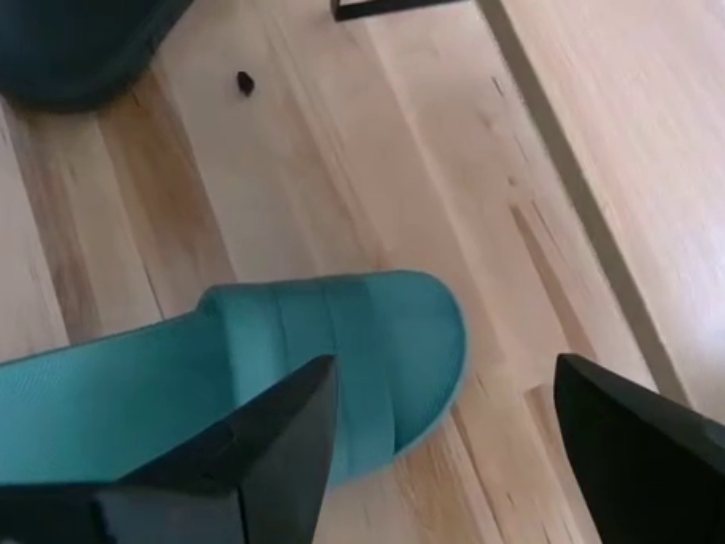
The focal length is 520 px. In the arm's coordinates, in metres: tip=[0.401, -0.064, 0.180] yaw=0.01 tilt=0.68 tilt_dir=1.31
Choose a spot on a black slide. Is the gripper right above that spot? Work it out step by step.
Black slide: at (61, 46)
Where the gripper would land: (363, 412)
Error right in the picture ≈ -0.167 m
Error up in the picture ≈ 0.190 m
Picture right, in the arm's axes = (cos(yaw), sin(yaw)) = (cos(0.01), sin(0.01)) = (1.000, 0.010)
Picture up, in the arm's axes = (-sin(yaw), cos(yaw)) = (-0.010, 1.000)
Move = error right * picture right + error up * picture up = -0.167 * (1.000, 0.010) + 0.190 * (-0.010, 1.000) = (-0.169, 0.188) m
Goal = tip + move = (0.401, -0.064) + (-0.169, 0.188) = (0.232, 0.124) m
Length of the move = sqrt((-0.169)^2 + 0.188^2) = 0.253 m
Lined up (within 0.02 m)? 0.253 >= 0.02, so no
